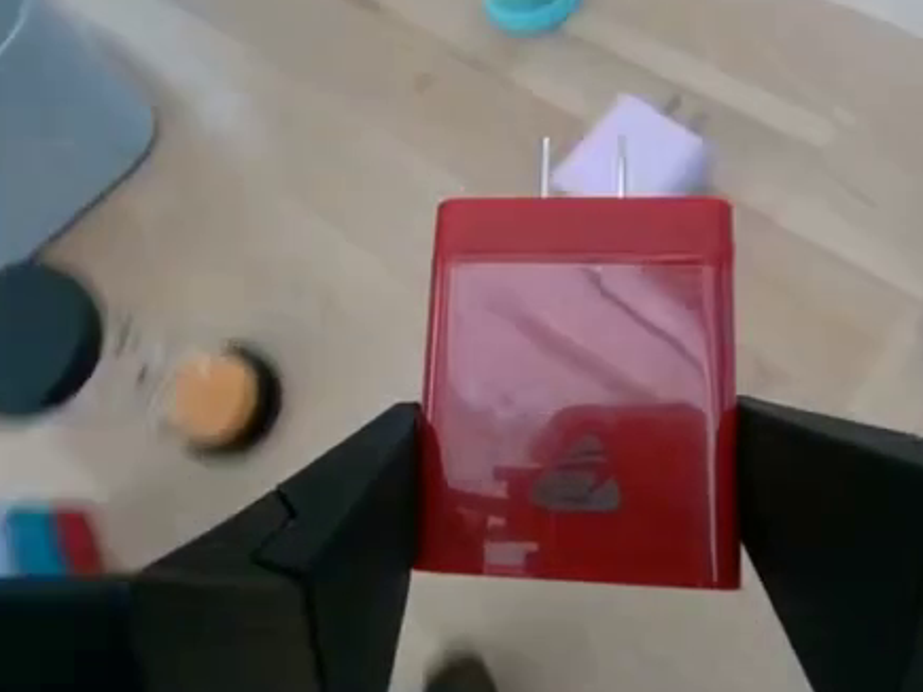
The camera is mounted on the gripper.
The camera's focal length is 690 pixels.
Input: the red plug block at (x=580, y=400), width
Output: 4.1 cm
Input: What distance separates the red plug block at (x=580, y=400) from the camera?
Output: 9.1 cm
